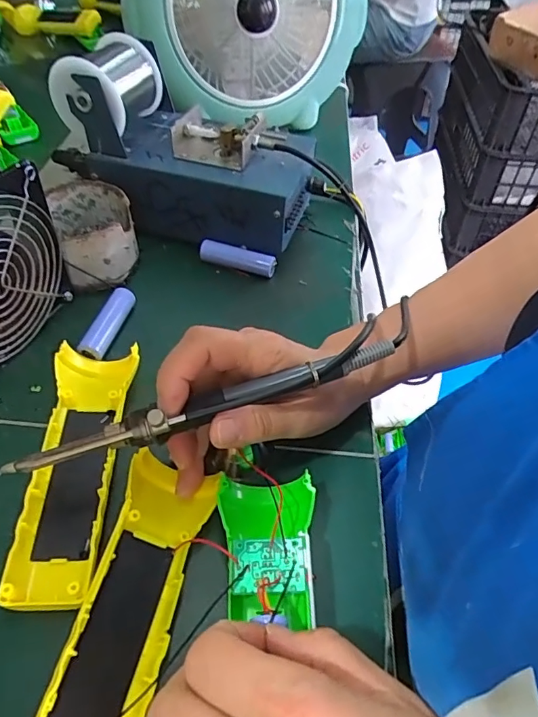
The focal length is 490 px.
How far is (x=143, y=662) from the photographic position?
0.749 ft

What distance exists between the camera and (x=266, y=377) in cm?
26.2

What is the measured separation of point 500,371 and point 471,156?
4.213ft

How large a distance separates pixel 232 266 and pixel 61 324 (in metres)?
0.148

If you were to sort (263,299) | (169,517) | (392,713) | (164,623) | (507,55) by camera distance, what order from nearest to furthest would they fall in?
(392,713) < (164,623) < (169,517) < (263,299) < (507,55)

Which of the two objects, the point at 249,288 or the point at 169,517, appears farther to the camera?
the point at 249,288

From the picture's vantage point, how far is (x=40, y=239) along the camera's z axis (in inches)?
13.16

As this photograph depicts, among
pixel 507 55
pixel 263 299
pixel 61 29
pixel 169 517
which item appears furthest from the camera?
pixel 507 55

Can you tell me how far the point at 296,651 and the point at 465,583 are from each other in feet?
0.234

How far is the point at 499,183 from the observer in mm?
1119

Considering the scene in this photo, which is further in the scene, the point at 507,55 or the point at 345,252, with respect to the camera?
the point at 507,55

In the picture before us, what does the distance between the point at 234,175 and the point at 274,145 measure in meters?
0.046

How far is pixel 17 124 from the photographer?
1.870 ft

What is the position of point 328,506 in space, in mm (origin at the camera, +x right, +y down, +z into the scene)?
(35, 88, 293)

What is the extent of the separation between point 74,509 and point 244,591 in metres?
0.128

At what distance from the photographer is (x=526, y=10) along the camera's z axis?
3.665 feet

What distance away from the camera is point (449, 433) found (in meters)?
0.228

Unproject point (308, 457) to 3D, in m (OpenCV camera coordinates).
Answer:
(0.025, 0.063, 0.314)

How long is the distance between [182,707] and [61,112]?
42.0cm

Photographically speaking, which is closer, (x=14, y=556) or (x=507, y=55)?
(x=14, y=556)

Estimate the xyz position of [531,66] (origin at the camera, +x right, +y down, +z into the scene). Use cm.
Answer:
(53.7, -59.7, 100.8)

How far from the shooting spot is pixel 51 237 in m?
0.347

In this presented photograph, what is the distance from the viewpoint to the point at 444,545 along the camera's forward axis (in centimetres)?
20.3
